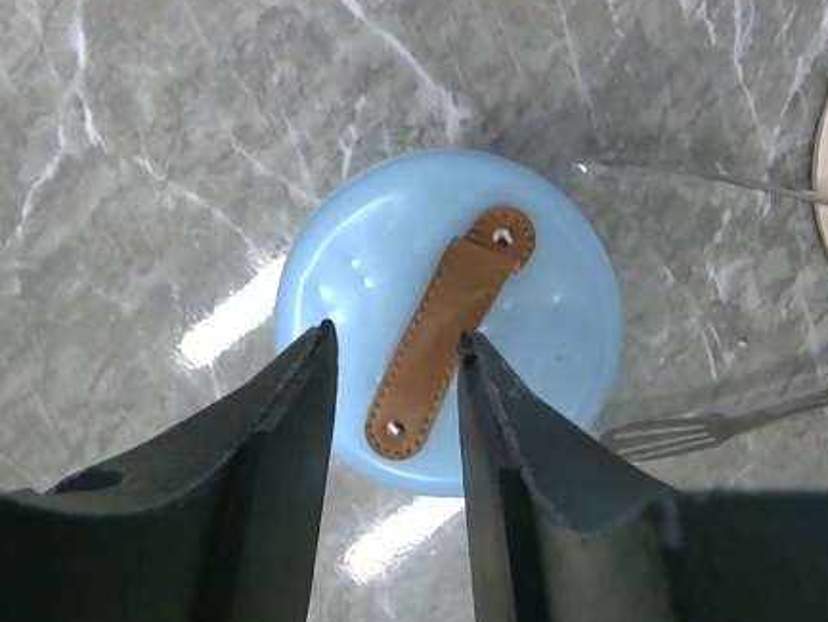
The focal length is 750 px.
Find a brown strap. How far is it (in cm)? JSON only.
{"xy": [480, 259], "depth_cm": 20.7}
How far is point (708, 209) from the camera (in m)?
0.379
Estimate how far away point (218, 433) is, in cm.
9.0
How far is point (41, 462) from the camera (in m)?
0.391
